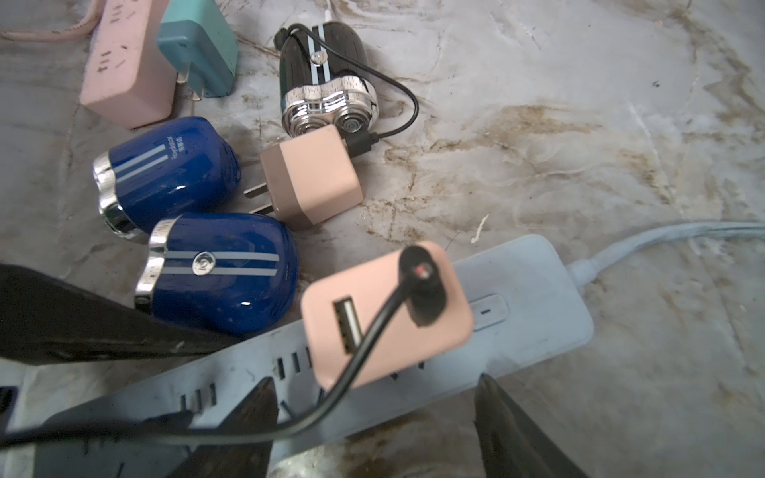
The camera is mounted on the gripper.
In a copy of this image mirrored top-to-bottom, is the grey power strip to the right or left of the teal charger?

Right.

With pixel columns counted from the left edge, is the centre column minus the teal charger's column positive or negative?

Positive.

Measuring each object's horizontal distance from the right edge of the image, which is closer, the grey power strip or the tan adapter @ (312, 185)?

The grey power strip.

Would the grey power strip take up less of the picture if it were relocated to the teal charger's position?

Yes.

